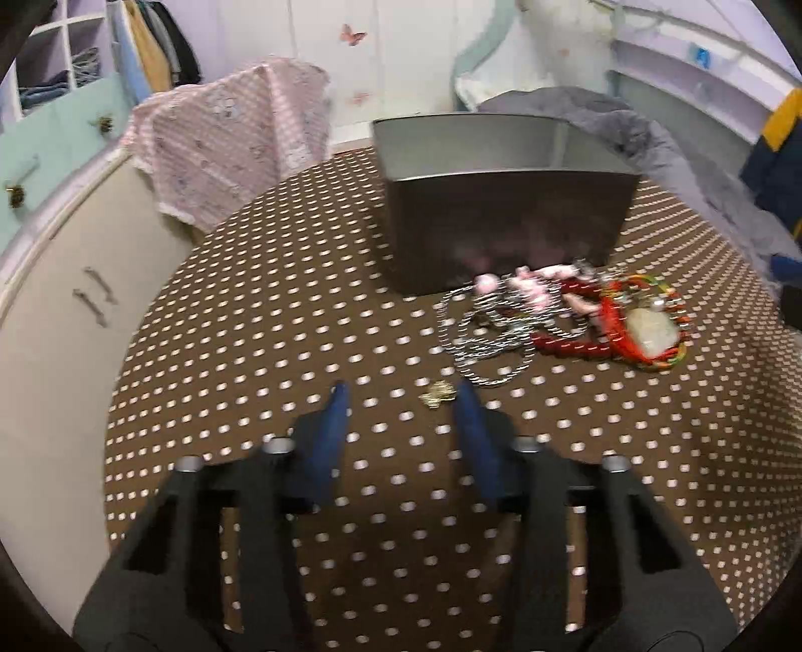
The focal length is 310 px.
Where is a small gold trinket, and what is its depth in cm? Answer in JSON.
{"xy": [441, 392], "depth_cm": 12.5}
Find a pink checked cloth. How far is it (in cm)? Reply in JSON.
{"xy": [218, 143], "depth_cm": 67.4}
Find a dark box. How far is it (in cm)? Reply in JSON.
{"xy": [496, 193], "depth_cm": 12.1}
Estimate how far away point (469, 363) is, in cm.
13.4
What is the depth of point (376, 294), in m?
0.165
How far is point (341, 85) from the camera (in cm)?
120.1
